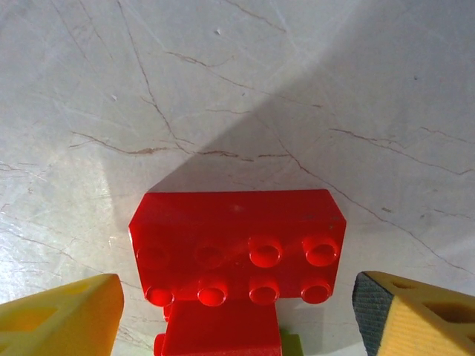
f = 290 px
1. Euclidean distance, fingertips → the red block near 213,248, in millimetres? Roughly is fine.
17mm
